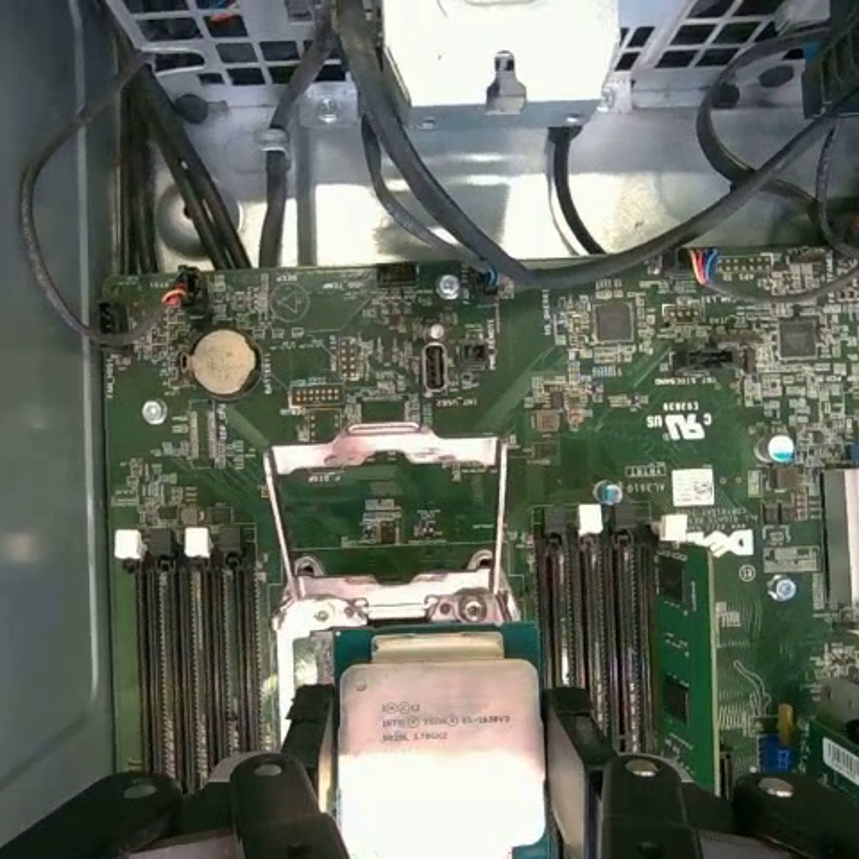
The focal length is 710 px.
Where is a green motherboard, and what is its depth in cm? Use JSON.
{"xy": [664, 421], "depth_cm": 22.3}
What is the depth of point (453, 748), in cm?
14.9
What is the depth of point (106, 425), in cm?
22.4
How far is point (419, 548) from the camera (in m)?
0.222
